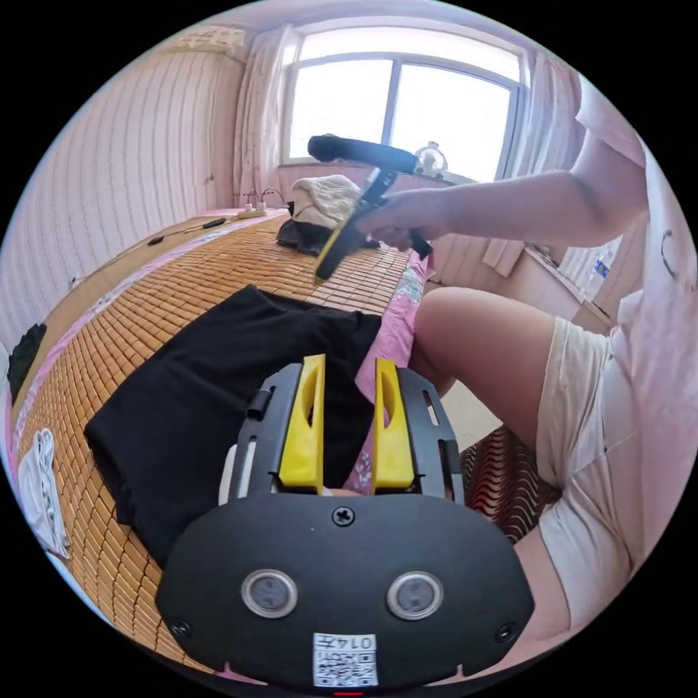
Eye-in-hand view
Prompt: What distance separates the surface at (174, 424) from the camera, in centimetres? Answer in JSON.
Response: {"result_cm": 16.0}

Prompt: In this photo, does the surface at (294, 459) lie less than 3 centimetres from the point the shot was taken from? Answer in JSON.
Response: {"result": false}

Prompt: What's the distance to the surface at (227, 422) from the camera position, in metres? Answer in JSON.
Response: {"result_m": 0.179}

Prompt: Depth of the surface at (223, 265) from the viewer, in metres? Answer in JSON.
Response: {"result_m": 0.464}

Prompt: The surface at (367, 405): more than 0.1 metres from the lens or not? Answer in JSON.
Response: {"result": true}

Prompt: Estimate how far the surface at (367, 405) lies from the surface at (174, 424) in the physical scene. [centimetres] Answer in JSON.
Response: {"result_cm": 21.5}

